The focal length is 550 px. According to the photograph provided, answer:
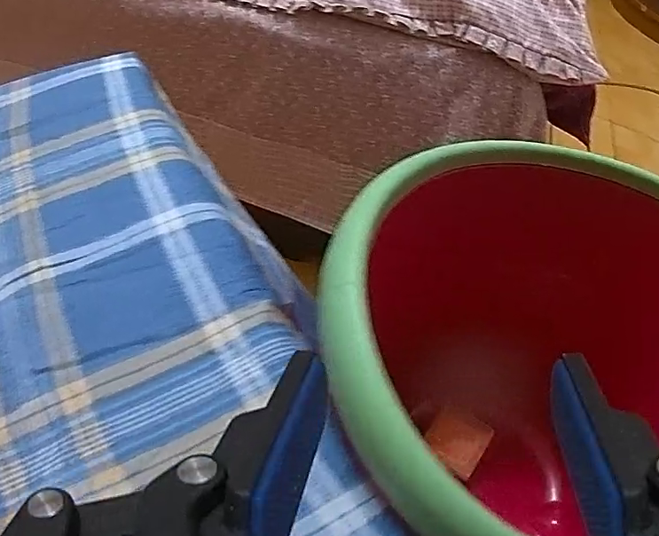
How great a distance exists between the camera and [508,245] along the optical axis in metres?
0.311

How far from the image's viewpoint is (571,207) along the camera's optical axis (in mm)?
296

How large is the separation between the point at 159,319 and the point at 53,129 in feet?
0.490

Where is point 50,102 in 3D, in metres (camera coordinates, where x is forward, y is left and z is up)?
(0.297, 0.178, 0.095)

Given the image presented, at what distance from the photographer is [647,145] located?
1.333 meters

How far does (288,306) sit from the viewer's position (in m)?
0.240

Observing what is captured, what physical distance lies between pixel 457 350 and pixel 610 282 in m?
0.119

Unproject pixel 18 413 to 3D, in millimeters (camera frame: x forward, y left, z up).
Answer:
(183, 124, -57)

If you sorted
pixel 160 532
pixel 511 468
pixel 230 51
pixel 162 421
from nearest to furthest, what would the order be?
pixel 160 532
pixel 162 421
pixel 511 468
pixel 230 51

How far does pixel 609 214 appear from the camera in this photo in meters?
0.291

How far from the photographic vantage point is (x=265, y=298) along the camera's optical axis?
0.229m

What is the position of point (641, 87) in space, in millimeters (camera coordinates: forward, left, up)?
(1553, -1040, 612)

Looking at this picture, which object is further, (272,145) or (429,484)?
(272,145)

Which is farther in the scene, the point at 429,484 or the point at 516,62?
the point at 516,62

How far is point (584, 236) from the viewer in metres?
0.305

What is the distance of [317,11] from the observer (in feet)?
1.988

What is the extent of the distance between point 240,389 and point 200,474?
0.392 feet

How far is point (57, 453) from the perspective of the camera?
17.6 cm

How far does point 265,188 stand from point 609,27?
182.6 centimetres

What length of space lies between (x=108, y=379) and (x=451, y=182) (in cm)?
18.6

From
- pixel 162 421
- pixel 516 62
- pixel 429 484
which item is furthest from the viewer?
pixel 516 62

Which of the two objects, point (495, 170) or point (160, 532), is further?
point (495, 170)
